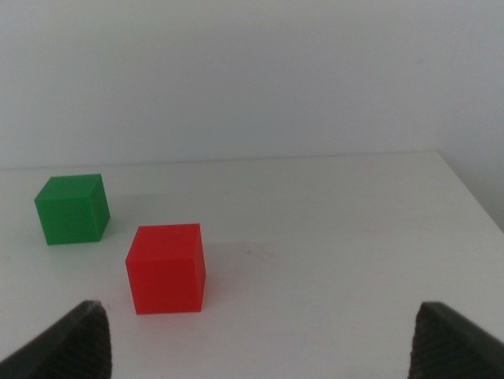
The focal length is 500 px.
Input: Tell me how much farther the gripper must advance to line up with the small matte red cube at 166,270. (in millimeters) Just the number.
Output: 229
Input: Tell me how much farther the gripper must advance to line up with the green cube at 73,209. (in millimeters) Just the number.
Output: 341
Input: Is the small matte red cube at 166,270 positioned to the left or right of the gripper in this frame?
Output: left
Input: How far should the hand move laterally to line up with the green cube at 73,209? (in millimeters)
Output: left by 160
